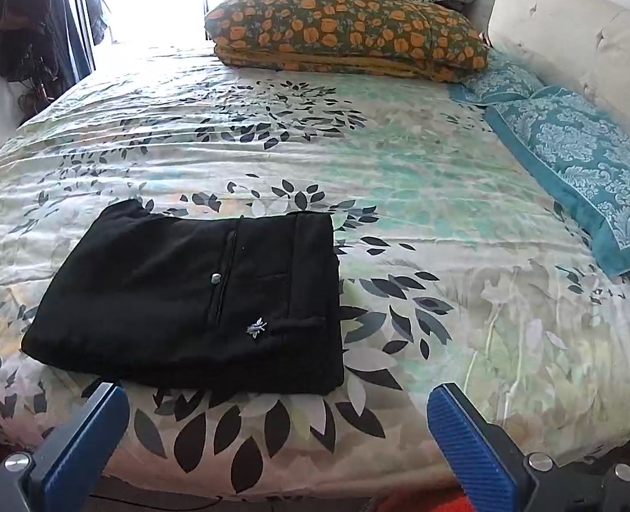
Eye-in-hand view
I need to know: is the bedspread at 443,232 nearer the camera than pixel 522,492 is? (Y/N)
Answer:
N
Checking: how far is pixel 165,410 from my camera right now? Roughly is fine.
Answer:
Somewhere near 28 centimeters.
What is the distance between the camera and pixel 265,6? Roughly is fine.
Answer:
The camera is 92 centimeters from pixel 265,6.
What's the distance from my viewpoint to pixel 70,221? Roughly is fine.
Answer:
I'd estimate 47 centimeters.
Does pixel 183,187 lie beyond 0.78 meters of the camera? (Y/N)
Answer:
N
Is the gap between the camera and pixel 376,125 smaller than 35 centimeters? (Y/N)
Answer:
N
